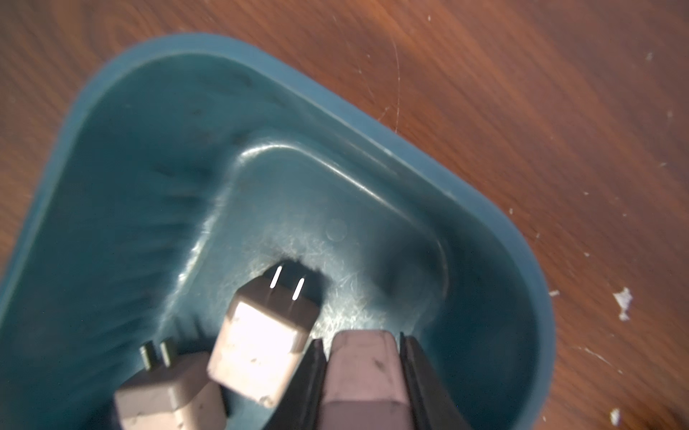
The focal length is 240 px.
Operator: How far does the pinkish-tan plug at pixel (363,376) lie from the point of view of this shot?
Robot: 0.07 m.
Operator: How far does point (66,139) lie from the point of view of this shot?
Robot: 0.07 m.
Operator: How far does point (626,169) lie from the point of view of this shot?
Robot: 0.12 m.
